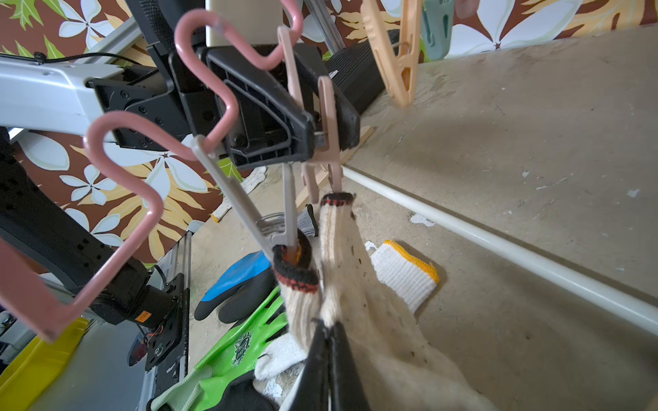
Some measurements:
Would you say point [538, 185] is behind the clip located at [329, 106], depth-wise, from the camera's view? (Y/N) Y.
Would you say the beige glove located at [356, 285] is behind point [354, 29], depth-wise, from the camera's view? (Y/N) N.
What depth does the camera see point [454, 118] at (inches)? 14
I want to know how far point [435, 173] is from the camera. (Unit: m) 0.31
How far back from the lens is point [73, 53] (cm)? 50
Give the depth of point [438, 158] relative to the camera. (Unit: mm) 323
